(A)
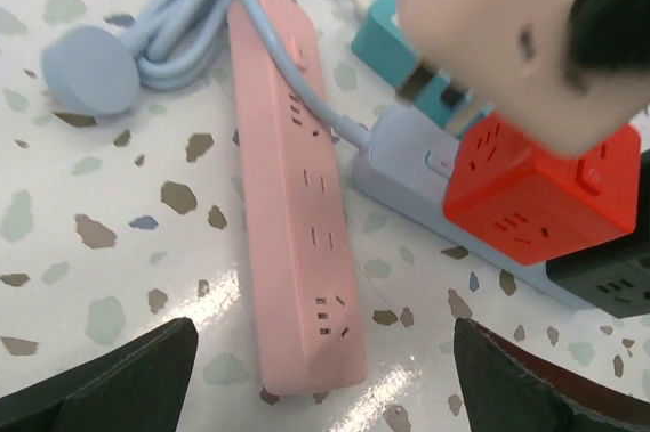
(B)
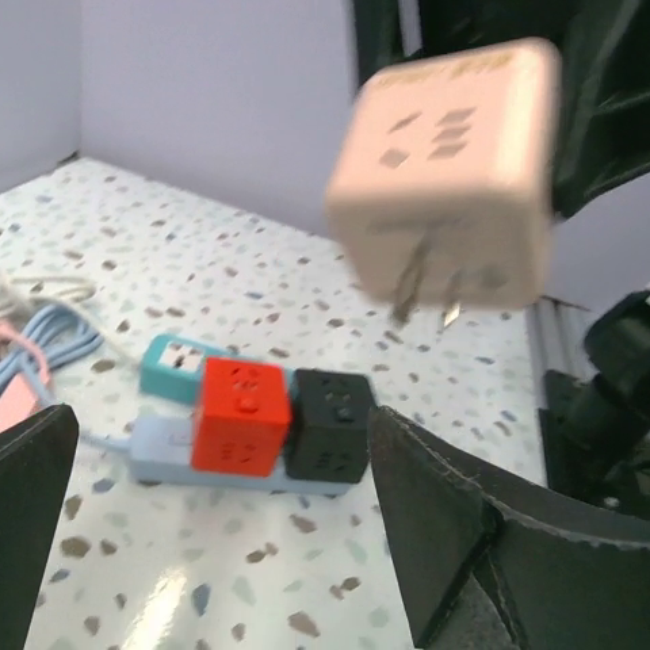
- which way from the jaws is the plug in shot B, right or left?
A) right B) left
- A
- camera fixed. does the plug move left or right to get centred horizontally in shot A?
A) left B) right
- A
